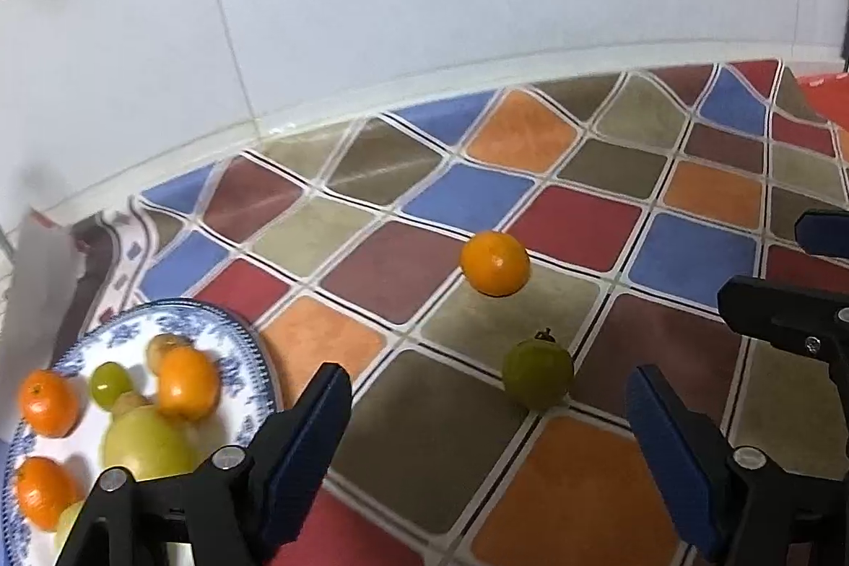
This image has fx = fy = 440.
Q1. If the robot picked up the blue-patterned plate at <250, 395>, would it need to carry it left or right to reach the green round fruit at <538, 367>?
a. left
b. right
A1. b

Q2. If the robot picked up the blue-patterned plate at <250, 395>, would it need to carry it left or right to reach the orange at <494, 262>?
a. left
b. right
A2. b

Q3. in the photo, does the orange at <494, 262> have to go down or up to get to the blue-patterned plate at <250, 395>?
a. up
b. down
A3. b

